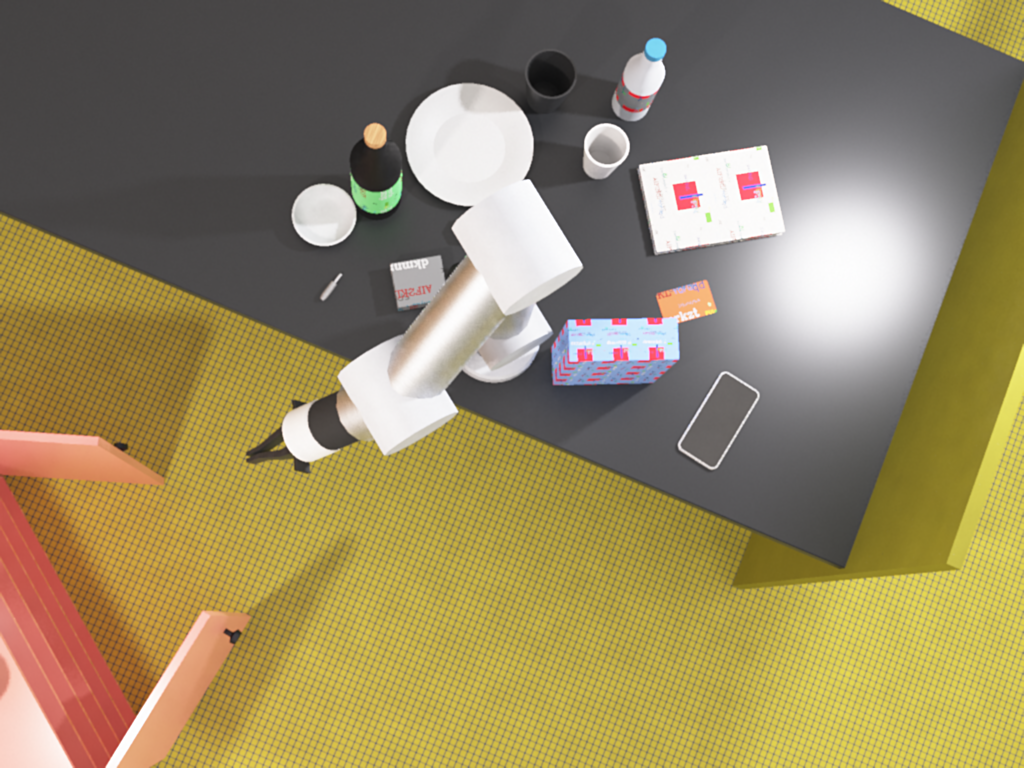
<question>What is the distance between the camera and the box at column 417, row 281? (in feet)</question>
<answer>7.4 feet</answer>
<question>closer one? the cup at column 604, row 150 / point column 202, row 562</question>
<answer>the cup at column 604, row 150</answer>
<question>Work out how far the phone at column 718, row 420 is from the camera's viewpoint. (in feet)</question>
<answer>7.5 feet</answer>
